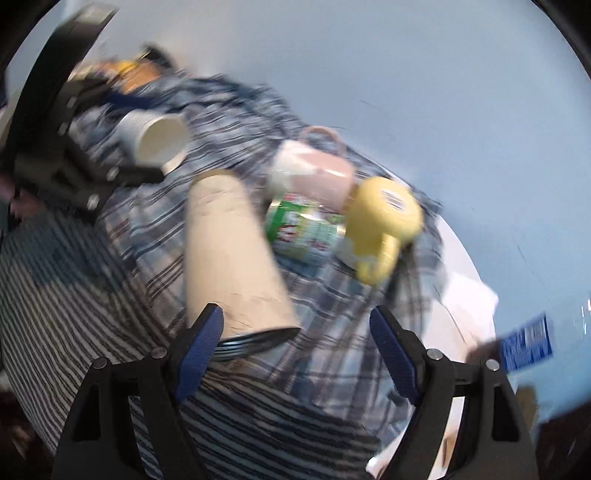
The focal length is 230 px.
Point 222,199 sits 18.7 centimeters from the camera.
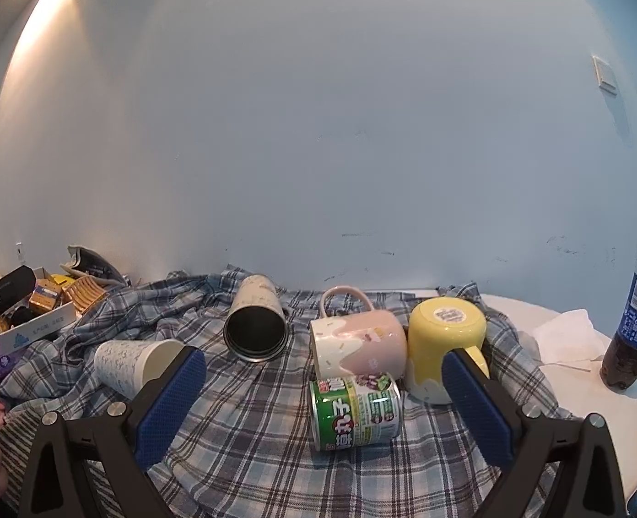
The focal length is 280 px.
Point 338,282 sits 55.9 centimeters from the camera.
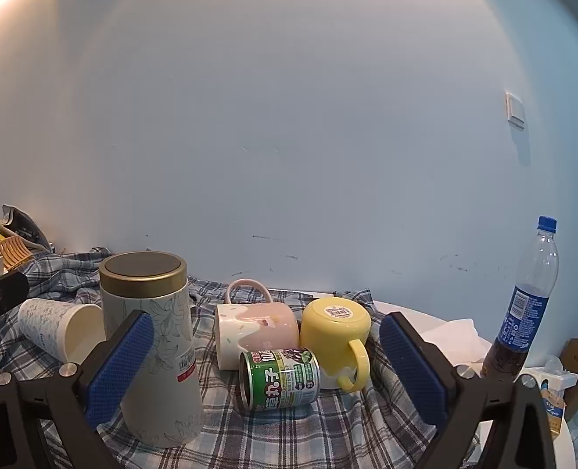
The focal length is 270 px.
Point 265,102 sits 51.0 centimeters from the camera.
